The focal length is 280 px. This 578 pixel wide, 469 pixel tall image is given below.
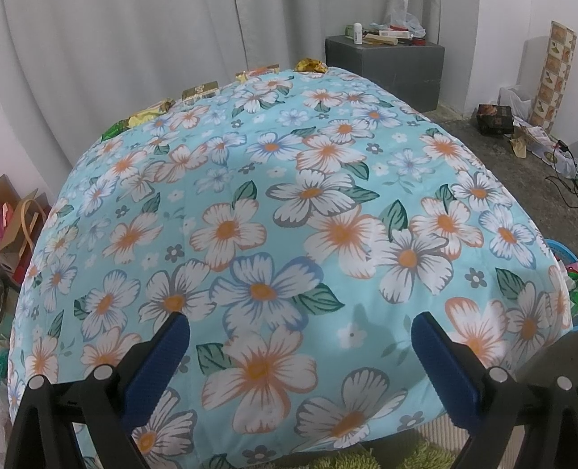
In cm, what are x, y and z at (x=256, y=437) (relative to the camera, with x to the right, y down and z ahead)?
(-2.1, 12.3, 13.3)

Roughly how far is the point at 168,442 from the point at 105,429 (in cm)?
13.0

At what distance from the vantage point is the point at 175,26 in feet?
2.67

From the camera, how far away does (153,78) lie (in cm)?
93.7

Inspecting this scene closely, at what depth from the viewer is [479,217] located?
20.6 centimetres

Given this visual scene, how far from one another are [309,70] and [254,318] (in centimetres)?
48.9

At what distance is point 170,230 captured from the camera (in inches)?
9.44

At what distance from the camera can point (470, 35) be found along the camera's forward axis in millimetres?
891

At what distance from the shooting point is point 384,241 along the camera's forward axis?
203 mm

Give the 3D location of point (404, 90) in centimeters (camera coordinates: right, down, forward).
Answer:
(55.2, -70.3, 112.0)

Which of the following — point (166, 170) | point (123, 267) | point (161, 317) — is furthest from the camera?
point (166, 170)

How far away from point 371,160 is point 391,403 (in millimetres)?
222

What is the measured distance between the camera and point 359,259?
19.6 cm

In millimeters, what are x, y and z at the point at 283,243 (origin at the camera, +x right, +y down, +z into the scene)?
(-4, 7, 213)

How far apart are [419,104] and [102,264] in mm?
1485

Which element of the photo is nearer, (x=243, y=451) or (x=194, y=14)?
(x=243, y=451)

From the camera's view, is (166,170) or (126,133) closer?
(166,170)

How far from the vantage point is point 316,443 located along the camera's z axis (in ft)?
0.43

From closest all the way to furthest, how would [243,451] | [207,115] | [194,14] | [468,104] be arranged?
[243,451]
[207,115]
[194,14]
[468,104]

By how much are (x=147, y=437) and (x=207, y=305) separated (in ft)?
0.36

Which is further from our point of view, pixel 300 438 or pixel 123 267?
pixel 123 267

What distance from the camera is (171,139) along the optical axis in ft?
1.19

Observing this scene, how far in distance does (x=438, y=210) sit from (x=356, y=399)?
169mm
